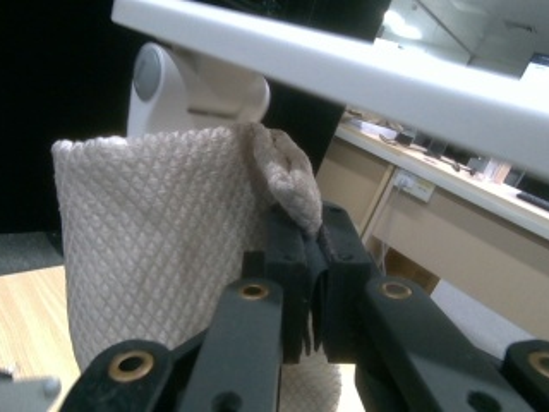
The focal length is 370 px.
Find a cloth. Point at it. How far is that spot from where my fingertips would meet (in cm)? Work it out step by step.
Where the fingertips would meet: at (298, 227), depth ≈ 11.2 cm
Cloth: at (167, 194), depth ≈ 9.0 cm
Forward = object depth − fingertip depth = 9.0 − 11.2 = -2.2 cm
Right of the fingertips ≈ -3.3 cm
Down from the fingertips ≈ -0.9 cm
Distance = √(forward² + right² + down²) = √((-2.2)² + (-3.3)² + (-0.9)²) = 4.1 cm
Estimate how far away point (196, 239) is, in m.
0.094
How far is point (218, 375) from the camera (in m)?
0.050
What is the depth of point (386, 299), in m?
0.066
